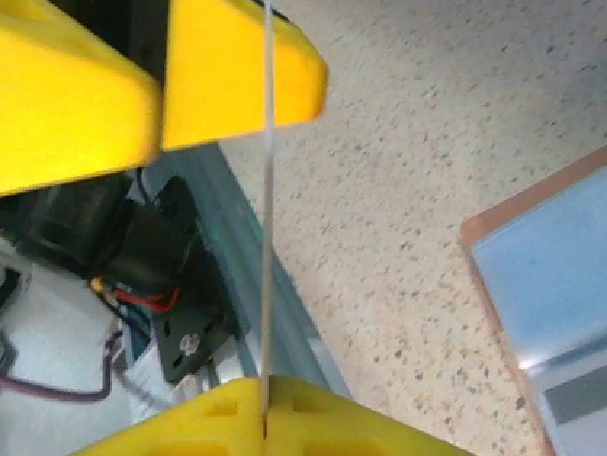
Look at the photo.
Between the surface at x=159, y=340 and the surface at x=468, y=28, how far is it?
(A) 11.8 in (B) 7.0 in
(A)
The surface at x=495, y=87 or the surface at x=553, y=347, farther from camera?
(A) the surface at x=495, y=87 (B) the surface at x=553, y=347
(A)
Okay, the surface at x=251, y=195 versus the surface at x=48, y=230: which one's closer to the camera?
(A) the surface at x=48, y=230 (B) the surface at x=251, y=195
(A)
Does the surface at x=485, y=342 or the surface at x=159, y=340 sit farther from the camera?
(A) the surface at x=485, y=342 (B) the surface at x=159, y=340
(B)
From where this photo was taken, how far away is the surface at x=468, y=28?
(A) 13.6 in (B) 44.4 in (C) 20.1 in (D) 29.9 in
(A)
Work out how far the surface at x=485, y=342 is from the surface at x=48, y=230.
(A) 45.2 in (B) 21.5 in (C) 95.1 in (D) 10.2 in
(D)
